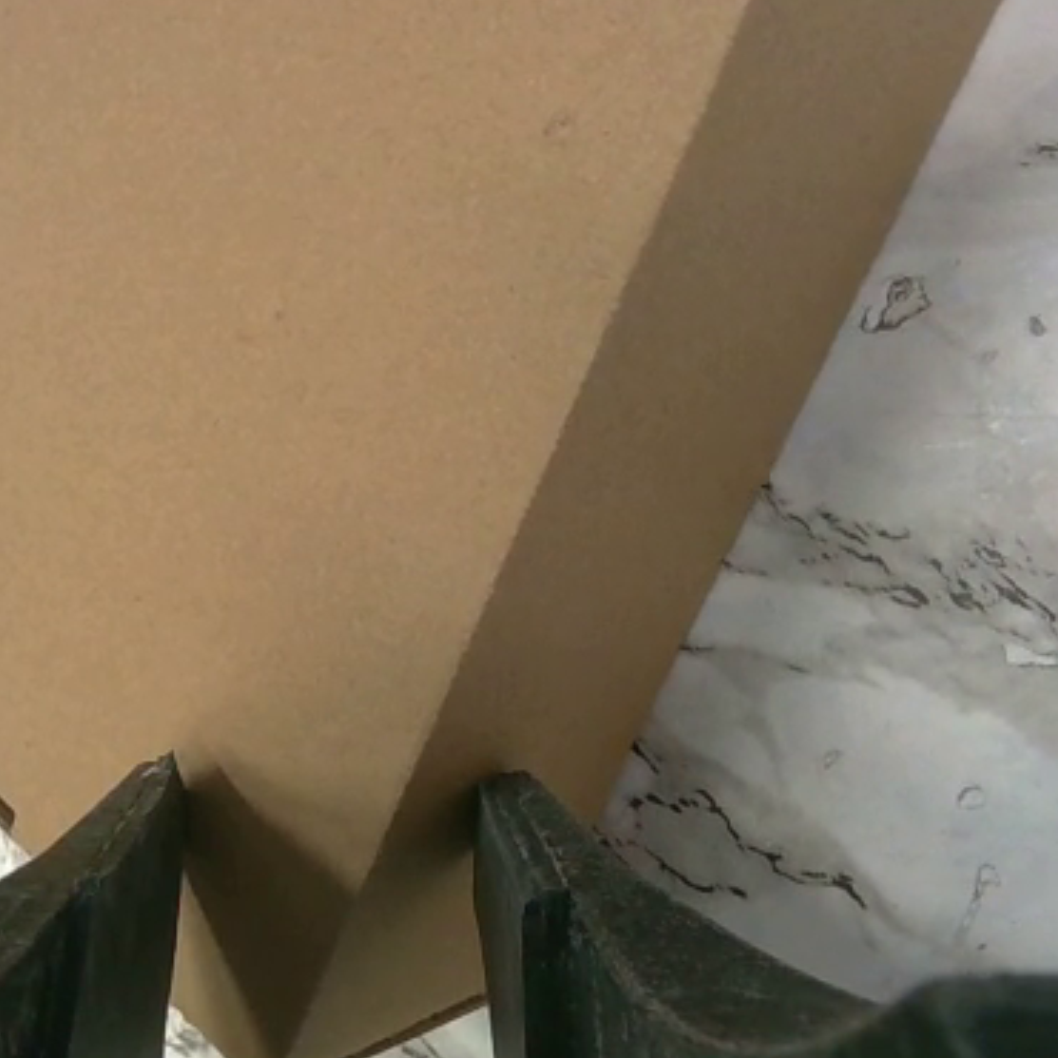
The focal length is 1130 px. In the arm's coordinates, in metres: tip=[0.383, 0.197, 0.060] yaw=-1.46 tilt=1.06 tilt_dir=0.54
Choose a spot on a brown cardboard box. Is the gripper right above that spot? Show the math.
Brown cardboard box: pixel (289, 357)
Going straight down, the gripper lands at: (336, 787)
Error right in the image: about 0.002 m
Error up in the image: about 0.054 m
Image right, in the arm's axes = (cos(yaw), sin(yaw)) = (cos(-1.46), sin(-1.46)) = (0.111, -0.994)
Image up, in the arm's axes = (-sin(yaw), cos(yaw)) = (0.994, 0.111)
Move = error right * image right + error up * image up = 0.002 * (0.111, -0.994) + 0.054 * (0.994, 0.111) = (0.054, 0.004) m
New position = tip + move = (0.383, 0.197) + (0.054, 0.004) = (0.437, 0.201) m
Length of the move = sqrt(0.054^2 + 0.004^2) = 0.054 m
Lined up (within 0.02 m)? 0.054 >= 0.02, so no
